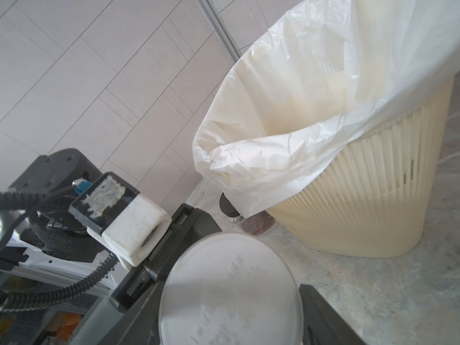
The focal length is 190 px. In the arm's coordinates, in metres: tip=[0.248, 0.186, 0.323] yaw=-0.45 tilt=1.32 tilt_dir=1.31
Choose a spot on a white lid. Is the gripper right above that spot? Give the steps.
White lid: at (230, 300)
Where the gripper would land: (231, 293)
Error right in the picture ≈ 0.007 m
Error up in the picture ≈ -0.007 m
Picture right, in the arm's axes = (cos(yaw), sin(yaw)) = (cos(-0.45), sin(-0.45)) = (0.900, -0.435)
Picture up, in the arm's axes = (-sin(yaw), cos(yaw)) = (0.435, 0.900)
Move = error right * picture right + error up * picture up = 0.007 * (0.900, -0.435) + (-0.007) * (0.435, 0.900) = (0.003, -0.009) m
New position = tip + move = (0.248, 0.186) + (0.003, -0.009) = (0.251, 0.177) m
Length of the move = sqrt(0.003^2 + (-0.009)^2) = 0.009 m
Lined up (within 0.02 m)? 0.009 < 0.02, so yes
